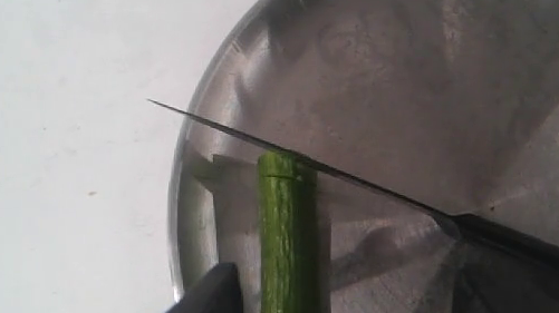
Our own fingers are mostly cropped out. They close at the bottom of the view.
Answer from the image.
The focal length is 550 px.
To line up on the steel plate at <489, 70>, the camera view shows the gripper should go up.
For the fingers to line up with the knife at <355, 181>, the hand should shift 0.4 centimetres right.
The knife at <355, 181> lies ahead of the gripper tips, along the gripper axis, by 12.3 centimetres.
